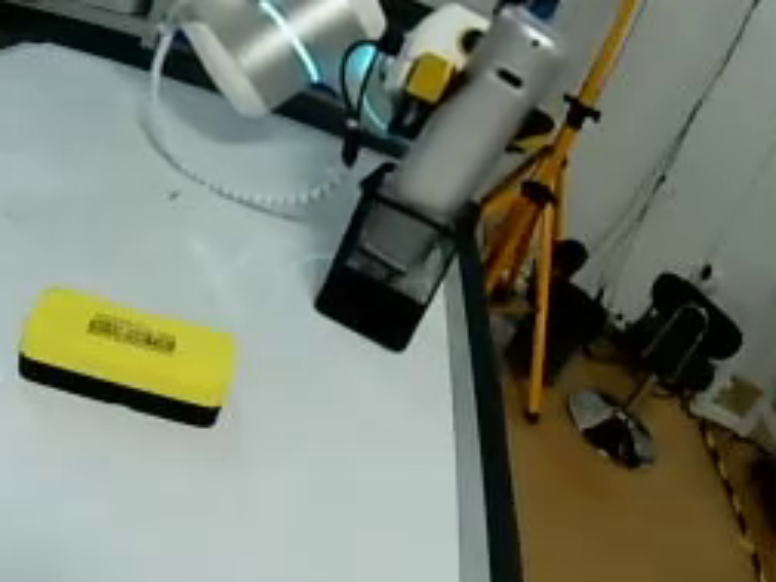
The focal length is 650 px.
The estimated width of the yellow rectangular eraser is 48 millimeters.
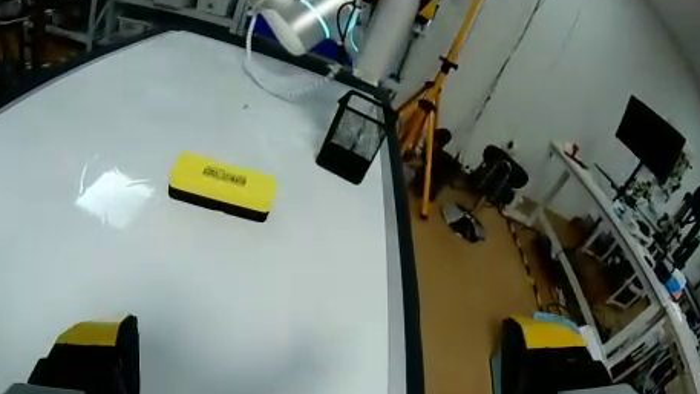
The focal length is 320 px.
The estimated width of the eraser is 46 millimeters.
